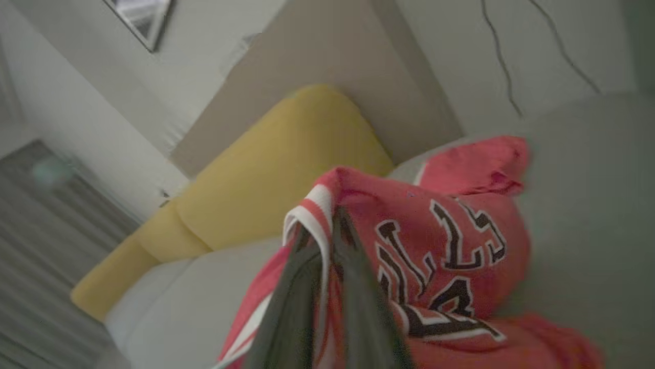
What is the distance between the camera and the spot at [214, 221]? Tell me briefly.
Maybe 46.9 inches.

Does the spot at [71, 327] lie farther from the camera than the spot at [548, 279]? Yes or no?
yes

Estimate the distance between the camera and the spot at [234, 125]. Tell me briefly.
About 46.4 inches.

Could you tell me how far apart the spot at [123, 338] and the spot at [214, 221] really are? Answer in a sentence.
The distance is about 29.4 inches.

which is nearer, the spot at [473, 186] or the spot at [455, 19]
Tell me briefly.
The spot at [473, 186], I think.

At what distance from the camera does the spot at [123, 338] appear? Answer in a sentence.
The camera is 46.3 inches from the spot at [123, 338].

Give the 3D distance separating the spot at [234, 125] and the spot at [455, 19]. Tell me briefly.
approx 38.3 inches

